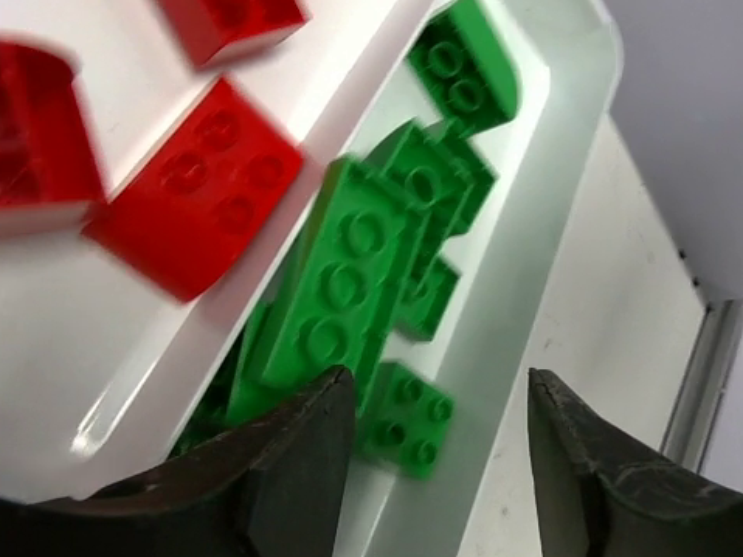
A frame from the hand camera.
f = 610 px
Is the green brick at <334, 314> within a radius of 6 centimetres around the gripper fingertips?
yes

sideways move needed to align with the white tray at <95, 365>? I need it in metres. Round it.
0.09 left

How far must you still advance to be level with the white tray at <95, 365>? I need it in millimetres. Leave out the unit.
6

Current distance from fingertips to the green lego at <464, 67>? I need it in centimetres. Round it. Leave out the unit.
14

